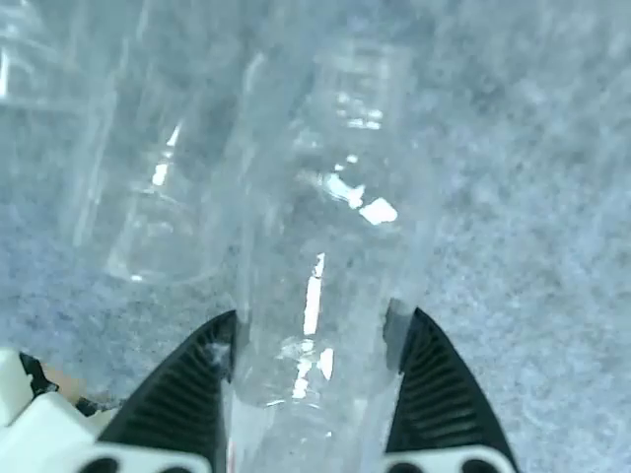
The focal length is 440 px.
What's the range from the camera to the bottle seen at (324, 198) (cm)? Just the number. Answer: 12.1
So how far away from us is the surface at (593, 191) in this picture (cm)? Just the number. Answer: 12.0
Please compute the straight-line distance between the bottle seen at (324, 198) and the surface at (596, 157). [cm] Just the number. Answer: 7.2
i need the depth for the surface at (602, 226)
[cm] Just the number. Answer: 12.4
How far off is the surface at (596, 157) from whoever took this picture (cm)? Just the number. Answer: 11.6
